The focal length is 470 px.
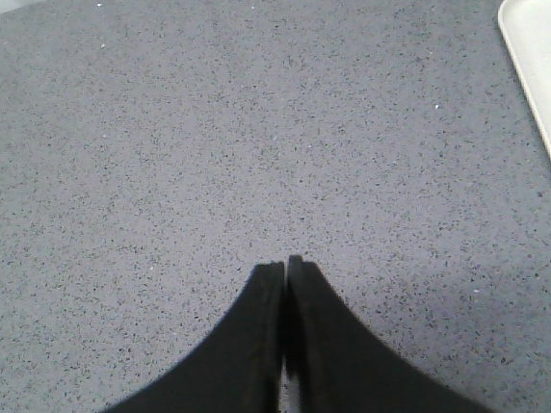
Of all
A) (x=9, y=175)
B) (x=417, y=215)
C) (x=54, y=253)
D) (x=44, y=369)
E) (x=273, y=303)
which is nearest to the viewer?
(x=273, y=303)

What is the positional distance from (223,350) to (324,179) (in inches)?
12.94

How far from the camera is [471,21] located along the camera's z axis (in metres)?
0.42

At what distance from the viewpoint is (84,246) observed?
17.53 inches

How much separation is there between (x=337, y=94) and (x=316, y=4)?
0.12 m

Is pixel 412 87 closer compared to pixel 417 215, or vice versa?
pixel 417 215

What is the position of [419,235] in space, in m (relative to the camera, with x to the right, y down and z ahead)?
(0.109, 0.022, 0.356)

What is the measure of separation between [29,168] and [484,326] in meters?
0.46

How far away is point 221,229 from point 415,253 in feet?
0.53

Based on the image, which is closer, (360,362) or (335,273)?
(360,362)

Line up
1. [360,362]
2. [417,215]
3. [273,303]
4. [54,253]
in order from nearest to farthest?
[360,362] < [273,303] < [417,215] < [54,253]

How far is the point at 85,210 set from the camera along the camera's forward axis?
46.4 cm

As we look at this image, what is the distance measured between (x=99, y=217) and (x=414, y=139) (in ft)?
0.98

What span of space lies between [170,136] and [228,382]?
42.6cm

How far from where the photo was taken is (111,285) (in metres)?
0.42

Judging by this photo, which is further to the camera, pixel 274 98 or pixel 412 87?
pixel 274 98

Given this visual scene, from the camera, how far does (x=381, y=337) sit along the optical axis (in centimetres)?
33.2

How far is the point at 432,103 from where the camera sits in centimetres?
40.1

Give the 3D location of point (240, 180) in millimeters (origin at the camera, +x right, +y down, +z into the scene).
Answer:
(-32, -23, 425)

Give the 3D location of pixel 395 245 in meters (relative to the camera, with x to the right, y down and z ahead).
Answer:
(0.091, 0.029, 0.359)

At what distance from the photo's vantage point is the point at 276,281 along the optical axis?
10.8 centimetres

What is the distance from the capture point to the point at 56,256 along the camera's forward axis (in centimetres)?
45.0

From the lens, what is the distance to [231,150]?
1.451 ft
